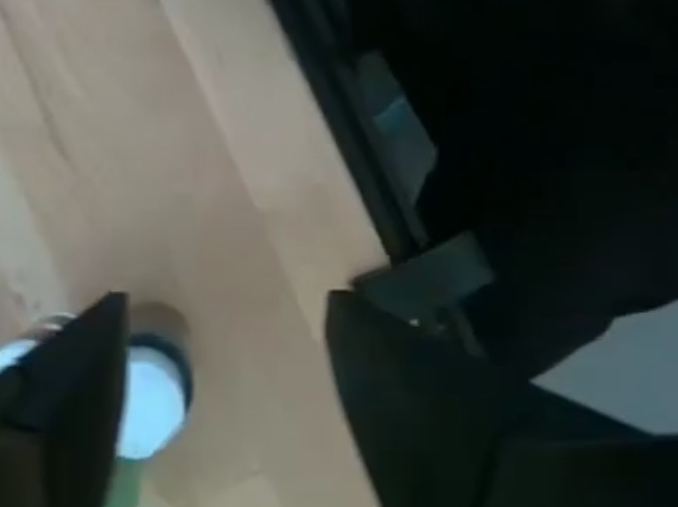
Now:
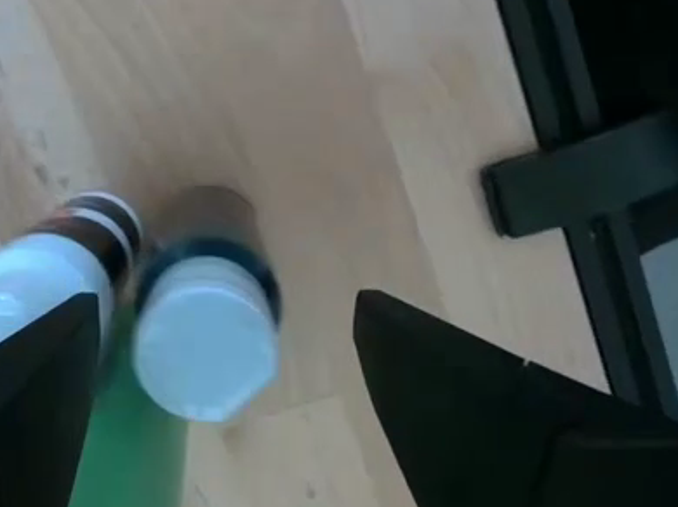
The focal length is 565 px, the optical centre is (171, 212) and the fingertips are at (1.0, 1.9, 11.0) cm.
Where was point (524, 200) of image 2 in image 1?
[386, 298]
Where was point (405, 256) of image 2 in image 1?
[304, 349]
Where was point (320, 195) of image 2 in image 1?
[233, 304]
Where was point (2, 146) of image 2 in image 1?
out of view
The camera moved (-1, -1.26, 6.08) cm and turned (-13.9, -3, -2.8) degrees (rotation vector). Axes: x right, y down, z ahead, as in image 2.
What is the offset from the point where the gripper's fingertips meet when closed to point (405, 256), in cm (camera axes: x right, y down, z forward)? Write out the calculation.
Match in image 1: (304, 349)
Lens distortion: small
Without the rotation = (304, 349) rotated by (13.9, 3, 2.8) degrees = (328, 217)
Disparity in x = 328 - 405 = -77 px
Pixels from centre = 328 - 171 = 157 px
Depth = (focal length * move right - pixels from centre * move ahead) / disparity = (565 * (-1) - 157 * 6.08) / (-77) = (-565 - 954.56) / (-77) = -1519.56 / (-77) = 19.7 cm
Right of the camera = (x - centre x) * depth / focal length = (405 - 171) * 19.7 / 565 = 8.2 cm
Down from the camera = (y - centre y) * depth / focal length = (256 - 212) * 19.7 / 565 = 1.5 cm
From the fingertips = (right, down, depth) - fingertips = (8.2, 1.5, 19.7) - (1.0, 1.9, 11.0) = (7.2, -0.4, 8.7) cm
If I closed now, would that point be between the fingertips? no
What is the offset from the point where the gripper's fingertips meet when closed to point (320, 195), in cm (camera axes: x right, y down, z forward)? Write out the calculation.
Match in image 1: (233, 304)
Lens distortion: small
Without the rotation = (233, 304) rotated by (13.9, 3, 2.8) degrees = (261, 170)
Disparity in x = 261 - 320 = -59 px
Pixels from centre = 261 - 171 = 90 px
Depth = (focal length * move right - pixels from centre * move ahead) / disparity = (565 * (-1) - 90 * 6.08) / (-59) = (-565 - 547.2) / (-59) = -1112.2 / (-59) = 18.9 cm
Right of the camera = (x - centre x) * depth / focal length = (320 - 171) * 18.9 / 565 = 5.0 cm
Down from the camera = (y - centre y) * depth / focal length = (195 - 212) * 18.9 / 565 = -0.6 cm
From the fingertips = (right, down, depth) - fingertips = (5.0, -0.6, 18.9) - (1.0, 1.9, 11.0) = (4.0, -2.5, 7.9) cm
If I closed now, would that point be between the fingertips? no
